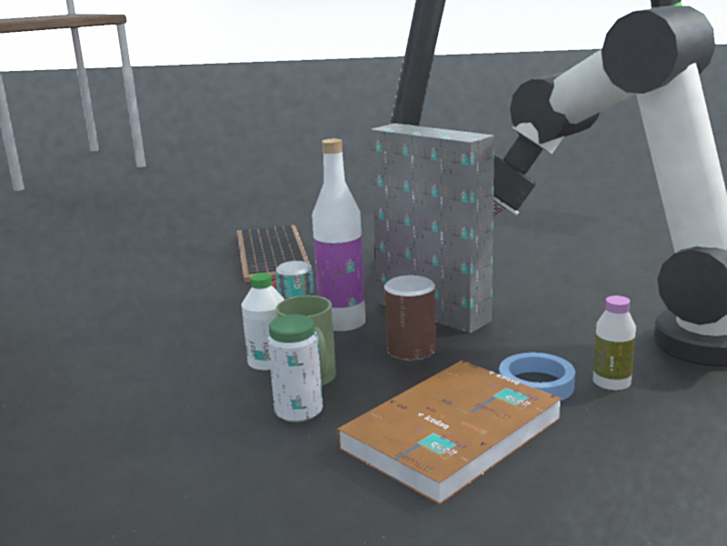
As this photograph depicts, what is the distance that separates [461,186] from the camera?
45.93 inches

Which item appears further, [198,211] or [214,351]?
[198,211]

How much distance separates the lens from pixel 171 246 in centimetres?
172.2

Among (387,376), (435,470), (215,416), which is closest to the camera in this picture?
(435,470)

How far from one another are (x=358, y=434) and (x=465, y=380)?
0.18 metres

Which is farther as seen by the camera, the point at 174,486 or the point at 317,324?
the point at 317,324

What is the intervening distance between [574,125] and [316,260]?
0.49m

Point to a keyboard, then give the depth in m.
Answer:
(269, 249), 1.615 m

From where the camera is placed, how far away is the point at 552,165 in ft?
7.44

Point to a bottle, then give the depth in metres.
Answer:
(614,345), 1.033 metres

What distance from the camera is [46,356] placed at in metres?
1.23

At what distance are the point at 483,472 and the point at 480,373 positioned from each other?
7.40 inches

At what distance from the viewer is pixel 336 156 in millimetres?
1194

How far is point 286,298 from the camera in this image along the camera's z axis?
116.5 cm

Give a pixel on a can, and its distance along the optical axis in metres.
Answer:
[410,318], 1.131 metres

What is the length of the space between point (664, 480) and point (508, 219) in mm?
991

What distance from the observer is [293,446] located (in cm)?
96.2

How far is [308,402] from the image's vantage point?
1003mm

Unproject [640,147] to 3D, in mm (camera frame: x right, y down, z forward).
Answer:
(855, -386, 2427)

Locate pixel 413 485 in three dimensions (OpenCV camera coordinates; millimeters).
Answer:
(56, 235, 870)
